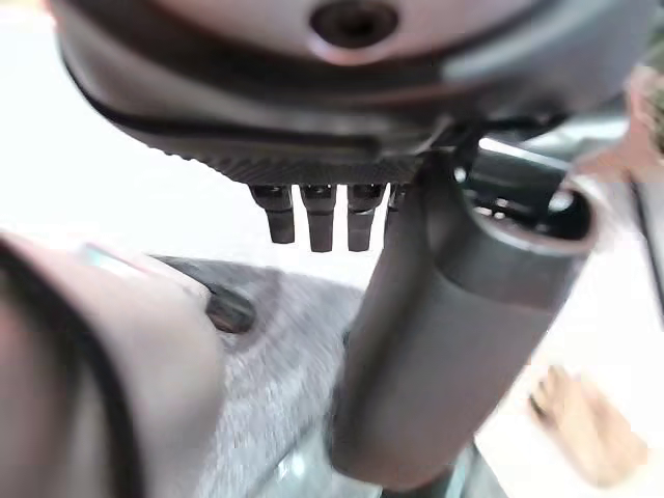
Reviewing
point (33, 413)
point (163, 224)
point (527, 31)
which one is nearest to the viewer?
point (527, 31)

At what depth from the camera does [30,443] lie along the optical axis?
3.26 inches

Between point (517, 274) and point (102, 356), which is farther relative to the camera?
point (102, 356)

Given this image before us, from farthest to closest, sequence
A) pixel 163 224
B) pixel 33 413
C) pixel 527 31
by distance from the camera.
pixel 163 224 > pixel 33 413 > pixel 527 31

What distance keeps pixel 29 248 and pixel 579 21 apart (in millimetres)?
160

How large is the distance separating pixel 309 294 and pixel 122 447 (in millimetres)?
540

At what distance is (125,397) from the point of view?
0.113 meters

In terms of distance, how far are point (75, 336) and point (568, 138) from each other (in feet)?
0.474

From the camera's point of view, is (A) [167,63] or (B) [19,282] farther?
(B) [19,282]

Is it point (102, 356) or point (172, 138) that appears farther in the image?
point (102, 356)

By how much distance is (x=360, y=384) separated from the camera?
81 mm

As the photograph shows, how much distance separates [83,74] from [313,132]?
1.36 inches

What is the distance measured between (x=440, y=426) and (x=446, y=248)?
0.048 metres

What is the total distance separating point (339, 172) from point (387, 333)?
0.037 meters

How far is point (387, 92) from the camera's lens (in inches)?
1.82

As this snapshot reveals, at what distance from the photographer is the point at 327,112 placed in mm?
49

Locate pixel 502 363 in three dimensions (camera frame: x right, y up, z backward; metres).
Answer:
(0.030, -0.020, -0.063)

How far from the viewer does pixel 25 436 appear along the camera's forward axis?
0.269 feet

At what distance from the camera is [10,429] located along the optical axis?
0.260 feet

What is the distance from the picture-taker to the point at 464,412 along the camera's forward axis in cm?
7.3

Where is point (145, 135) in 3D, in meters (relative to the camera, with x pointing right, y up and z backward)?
(-0.036, 0.023, -0.056)

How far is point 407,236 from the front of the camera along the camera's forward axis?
62mm

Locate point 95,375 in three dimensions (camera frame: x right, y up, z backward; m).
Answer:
(-0.086, -0.038, -0.107)
